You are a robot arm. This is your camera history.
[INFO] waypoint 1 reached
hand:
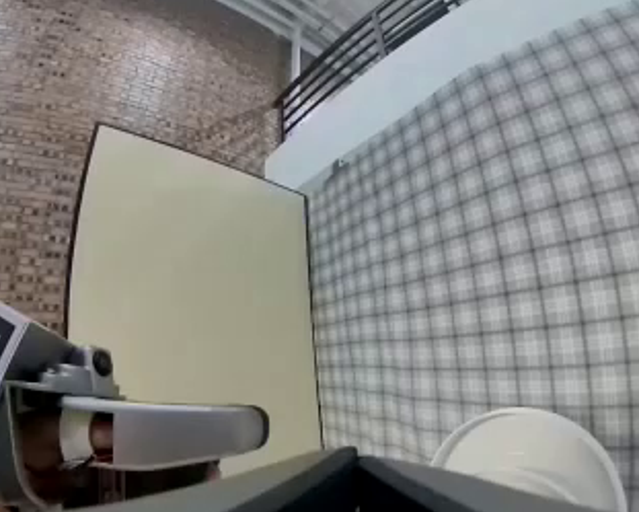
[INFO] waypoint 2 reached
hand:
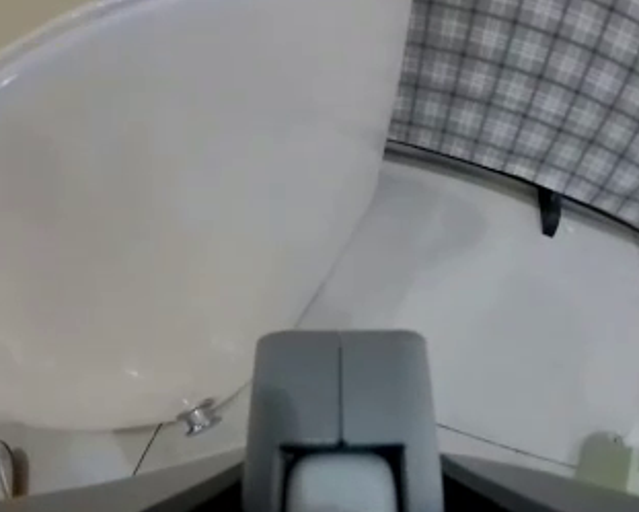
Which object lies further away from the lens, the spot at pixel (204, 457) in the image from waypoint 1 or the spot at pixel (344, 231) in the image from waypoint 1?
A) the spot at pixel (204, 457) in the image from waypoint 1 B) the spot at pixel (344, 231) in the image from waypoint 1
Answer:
B
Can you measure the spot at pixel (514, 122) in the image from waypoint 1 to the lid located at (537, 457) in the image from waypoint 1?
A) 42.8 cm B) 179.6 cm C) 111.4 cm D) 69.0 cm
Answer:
D
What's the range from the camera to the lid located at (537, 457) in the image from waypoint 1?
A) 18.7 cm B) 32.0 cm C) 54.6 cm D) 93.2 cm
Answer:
B
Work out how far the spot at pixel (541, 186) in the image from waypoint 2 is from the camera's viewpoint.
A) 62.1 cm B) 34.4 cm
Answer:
A
